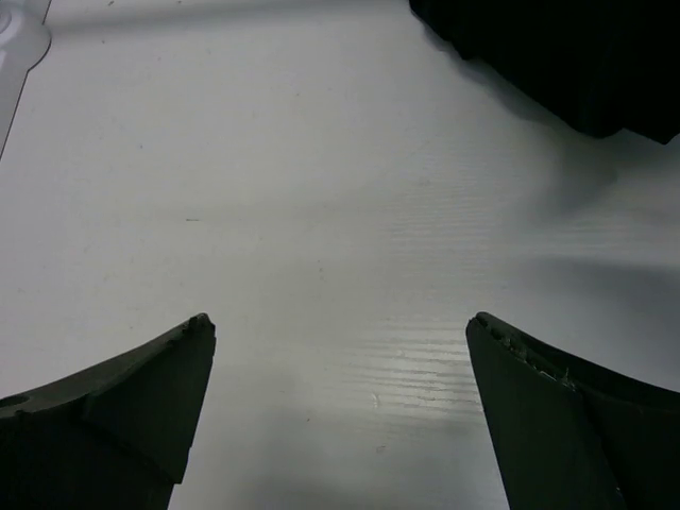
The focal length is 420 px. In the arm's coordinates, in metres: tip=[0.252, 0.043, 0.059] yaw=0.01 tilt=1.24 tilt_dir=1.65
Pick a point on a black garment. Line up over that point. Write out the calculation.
Black garment: at (596, 61)
Going straight down, the gripper lands at: (365, 360)
Offset right in the image ≈ 0.120 m
Offset up in the image ≈ 0.121 m
Image right, in the arm's axes = (cos(yaw), sin(yaw)) = (cos(0.01), sin(0.01)) = (1.000, 0.010)
Image up, in the arm's axes = (-sin(yaw), cos(yaw)) = (-0.010, 1.000)
Move = offset right × image right + offset up × image up = 0.120 × (1.000, 0.010) + 0.121 × (-0.010, 1.000) = (0.119, 0.122) m
Target = tip + move = (0.252, 0.043) + (0.119, 0.122) = (0.371, 0.165) m
Distance to move = √(0.119² + 0.122²) = 0.170 m
Lined up to begin with (within 0.02 m)? 0.170 ≥ 0.02, so no
